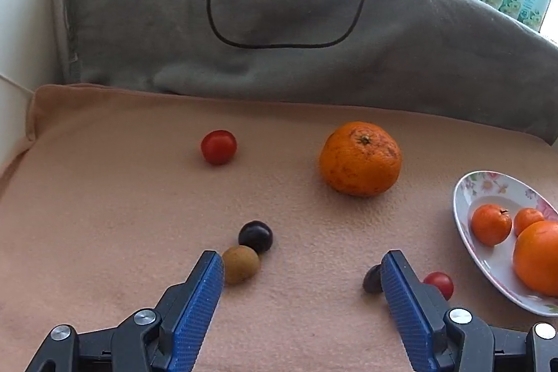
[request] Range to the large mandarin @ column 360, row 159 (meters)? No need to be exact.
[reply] Approximately 0.25 m.
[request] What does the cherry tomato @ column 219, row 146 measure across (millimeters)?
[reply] 34 mm or so.
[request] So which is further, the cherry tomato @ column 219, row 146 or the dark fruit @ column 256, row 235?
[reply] The cherry tomato is more distant.
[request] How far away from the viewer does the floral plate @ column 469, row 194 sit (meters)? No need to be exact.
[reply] 0.28 m from the camera.
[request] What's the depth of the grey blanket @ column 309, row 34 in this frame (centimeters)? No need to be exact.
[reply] 30 cm.
